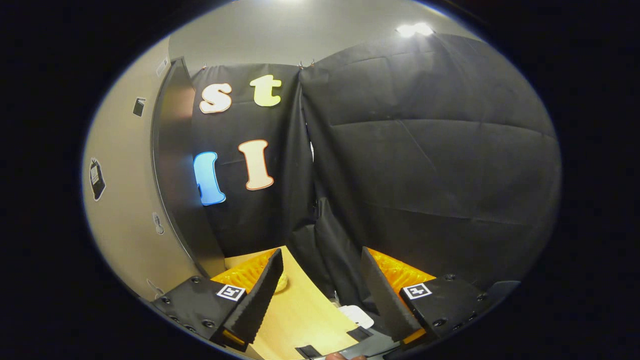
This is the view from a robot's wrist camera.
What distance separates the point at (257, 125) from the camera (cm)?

Approximately 85.2 centimeters.

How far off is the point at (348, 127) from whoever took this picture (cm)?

I'd estimate 68.9 centimeters.

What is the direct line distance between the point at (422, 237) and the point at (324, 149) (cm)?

They're about 67.6 centimeters apart.

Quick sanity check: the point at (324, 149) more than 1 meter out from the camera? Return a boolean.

False

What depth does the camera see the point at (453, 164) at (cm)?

37.9 centimeters.

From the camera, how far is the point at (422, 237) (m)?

Around 0.477 meters.

